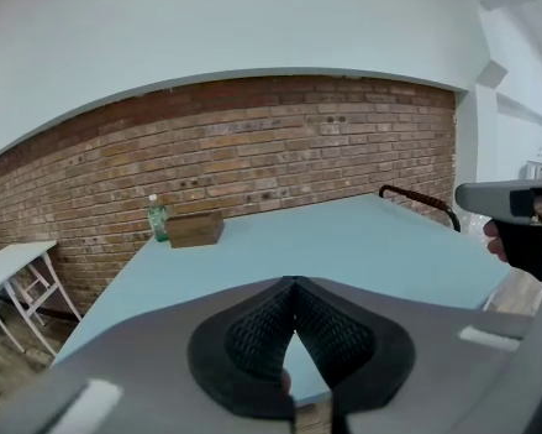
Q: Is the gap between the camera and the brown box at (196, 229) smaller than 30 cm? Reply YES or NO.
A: NO.
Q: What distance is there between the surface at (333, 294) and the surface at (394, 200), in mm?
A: Roughly 1223 mm.
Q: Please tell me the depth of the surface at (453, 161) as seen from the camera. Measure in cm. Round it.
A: Roughly 100 cm.
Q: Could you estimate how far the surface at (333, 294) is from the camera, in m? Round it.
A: Roughly 0.09 m.
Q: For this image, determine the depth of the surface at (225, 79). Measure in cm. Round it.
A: Roughly 71 cm.
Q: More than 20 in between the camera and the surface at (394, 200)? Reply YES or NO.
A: YES.
